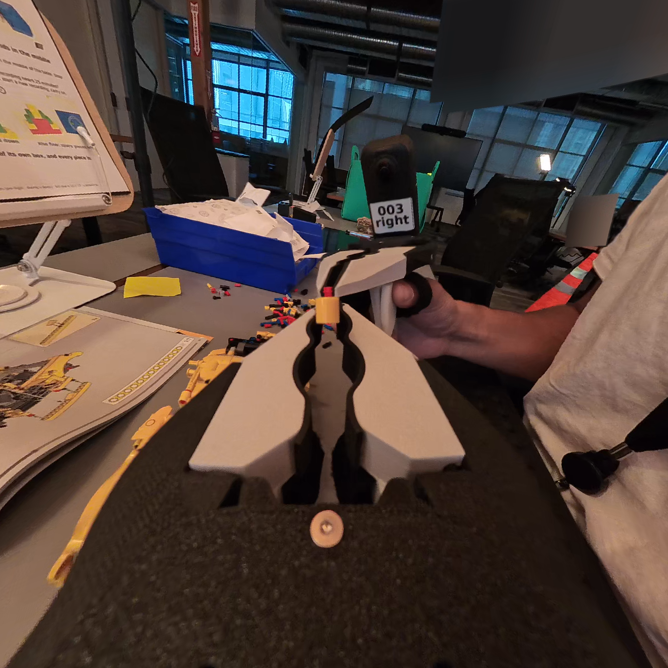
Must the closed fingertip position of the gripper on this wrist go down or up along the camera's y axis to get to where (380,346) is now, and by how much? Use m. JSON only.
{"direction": "down", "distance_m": 0.019}

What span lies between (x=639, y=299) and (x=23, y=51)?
2.189 feet

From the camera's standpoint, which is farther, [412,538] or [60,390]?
[60,390]

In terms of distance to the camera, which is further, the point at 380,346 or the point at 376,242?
the point at 376,242

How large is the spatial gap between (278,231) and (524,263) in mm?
4066

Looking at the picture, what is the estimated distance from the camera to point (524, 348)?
310 mm

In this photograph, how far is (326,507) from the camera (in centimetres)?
5.3

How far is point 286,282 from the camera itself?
1.699ft

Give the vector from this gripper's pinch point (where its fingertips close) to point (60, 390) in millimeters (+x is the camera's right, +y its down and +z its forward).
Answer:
(-253, 67, 107)

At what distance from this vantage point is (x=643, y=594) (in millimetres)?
173

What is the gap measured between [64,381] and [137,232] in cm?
307.7

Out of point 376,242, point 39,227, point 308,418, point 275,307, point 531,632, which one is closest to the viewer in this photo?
point 531,632

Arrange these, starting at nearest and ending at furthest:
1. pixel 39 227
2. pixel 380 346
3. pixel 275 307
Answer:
pixel 380 346, pixel 275 307, pixel 39 227

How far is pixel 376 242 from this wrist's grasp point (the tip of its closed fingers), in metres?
0.115

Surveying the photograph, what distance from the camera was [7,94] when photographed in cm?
29.6

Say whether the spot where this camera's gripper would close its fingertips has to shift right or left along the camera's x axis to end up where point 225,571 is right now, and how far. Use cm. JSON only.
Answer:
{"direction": "left", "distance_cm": 1.7}

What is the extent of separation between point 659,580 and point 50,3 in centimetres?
550.0

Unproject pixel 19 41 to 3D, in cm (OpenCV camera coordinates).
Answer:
(-34.8, -32.4, 31.1)

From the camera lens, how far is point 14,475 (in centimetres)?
17.1

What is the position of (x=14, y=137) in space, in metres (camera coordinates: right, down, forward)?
(-0.338, -0.208, 0.296)

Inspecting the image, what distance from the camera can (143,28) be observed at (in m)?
3.934

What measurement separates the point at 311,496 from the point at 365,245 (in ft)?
0.692

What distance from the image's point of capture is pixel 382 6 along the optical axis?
158.33 inches

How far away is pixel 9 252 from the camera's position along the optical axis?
186.9cm

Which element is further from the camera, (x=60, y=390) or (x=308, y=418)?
(x=60, y=390)

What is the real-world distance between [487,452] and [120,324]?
441 millimetres

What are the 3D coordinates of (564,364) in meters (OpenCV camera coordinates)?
(0.232, 0.030, 0.282)
